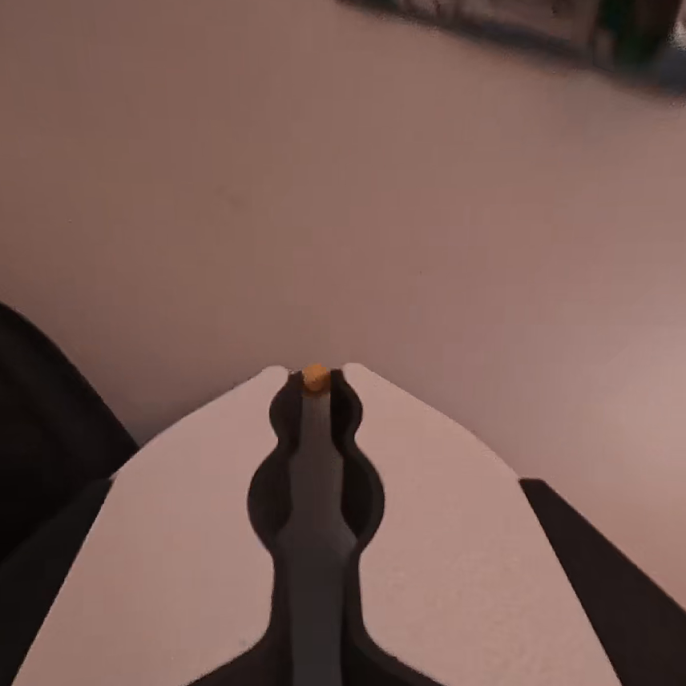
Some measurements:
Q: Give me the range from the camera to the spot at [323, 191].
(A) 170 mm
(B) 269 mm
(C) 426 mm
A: (A)
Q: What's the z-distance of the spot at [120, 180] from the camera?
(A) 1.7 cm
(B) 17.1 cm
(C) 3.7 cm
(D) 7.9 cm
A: (B)
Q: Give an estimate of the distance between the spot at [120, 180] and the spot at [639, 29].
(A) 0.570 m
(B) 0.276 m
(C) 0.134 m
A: (C)
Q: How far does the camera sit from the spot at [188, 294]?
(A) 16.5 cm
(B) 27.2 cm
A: (A)
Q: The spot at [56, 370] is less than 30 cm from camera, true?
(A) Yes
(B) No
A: (A)
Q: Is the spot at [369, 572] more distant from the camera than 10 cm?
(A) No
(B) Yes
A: (A)
